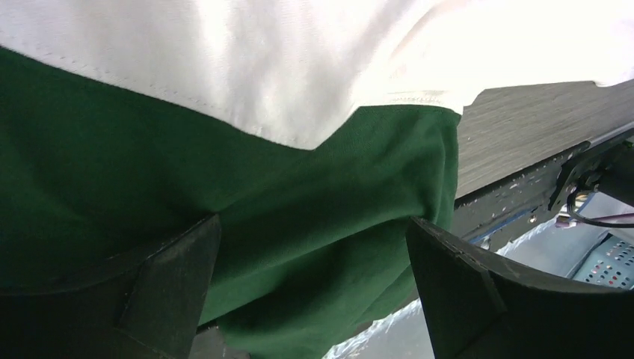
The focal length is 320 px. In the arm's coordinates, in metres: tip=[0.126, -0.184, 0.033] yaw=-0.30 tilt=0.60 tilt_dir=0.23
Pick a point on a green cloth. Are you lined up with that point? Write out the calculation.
Green cloth: at (122, 164)
Where the gripper would land, going straight down: (301, 210)
Error right in the picture: about -0.065 m
Error up in the picture: about 0.042 m
Picture right, in the arm's axes = (cos(yaw), sin(yaw)) = (cos(-0.30), sin(-0.30)) = (0.955, -0.296)
Picture up, in the arm's axes = (-sin(yaw), cos(yaw)) = (0.296, 0.955)
Move = error right * picture right + error up * picture up = -0.065 * (0.955, -0.296) + 0.042 * (0.296, 0.955) = (-0.050, 0.059) m
Target = tip + move = (0.126, -0.184) + (-0.050, 0.059) = (0.076, -0.125) m
Length of the move = sqrt((-0.050)^2 + 0.059^2) = 0.077 m
Lined up (within 0.02 m)? 0.077 >= 0.02, so no
